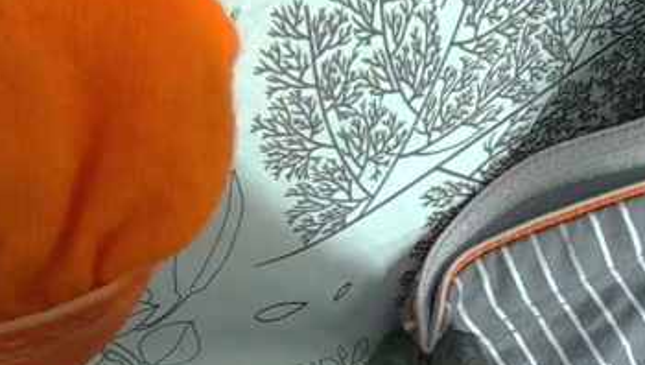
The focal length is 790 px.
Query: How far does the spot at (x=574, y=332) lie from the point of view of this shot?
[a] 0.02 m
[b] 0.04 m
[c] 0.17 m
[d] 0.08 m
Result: c
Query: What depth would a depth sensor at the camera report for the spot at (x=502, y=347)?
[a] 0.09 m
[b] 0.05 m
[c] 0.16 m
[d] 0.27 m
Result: c
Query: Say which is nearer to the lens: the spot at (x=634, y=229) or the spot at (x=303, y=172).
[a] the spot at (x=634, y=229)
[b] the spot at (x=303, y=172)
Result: b
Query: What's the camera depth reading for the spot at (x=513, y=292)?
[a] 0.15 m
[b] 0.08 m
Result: a
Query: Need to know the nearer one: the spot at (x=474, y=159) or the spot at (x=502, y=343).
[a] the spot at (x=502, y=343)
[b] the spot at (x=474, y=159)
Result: b
